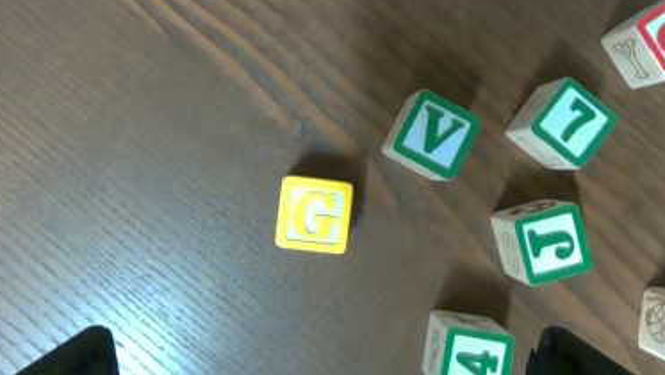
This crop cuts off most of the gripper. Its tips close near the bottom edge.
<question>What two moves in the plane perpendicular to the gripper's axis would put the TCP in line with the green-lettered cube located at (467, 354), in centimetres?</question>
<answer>6.4 cm right, 11.3 cm down</answer>
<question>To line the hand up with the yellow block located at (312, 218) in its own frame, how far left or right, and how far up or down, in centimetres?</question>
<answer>0.2 cm left, 5.9 cm down</answer>
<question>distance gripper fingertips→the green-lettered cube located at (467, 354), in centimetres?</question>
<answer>17.3 cm</answer>
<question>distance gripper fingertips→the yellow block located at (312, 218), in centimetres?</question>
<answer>15.0 cm</answer>
